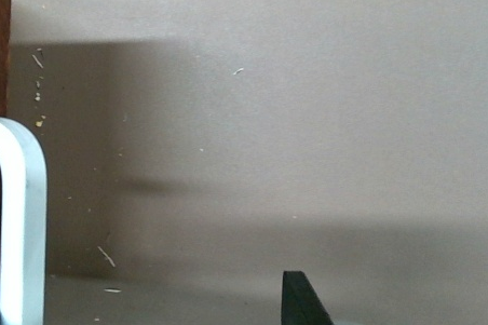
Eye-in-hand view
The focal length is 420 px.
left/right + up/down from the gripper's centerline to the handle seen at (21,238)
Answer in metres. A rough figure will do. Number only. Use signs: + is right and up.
[-0.04, 0.03]
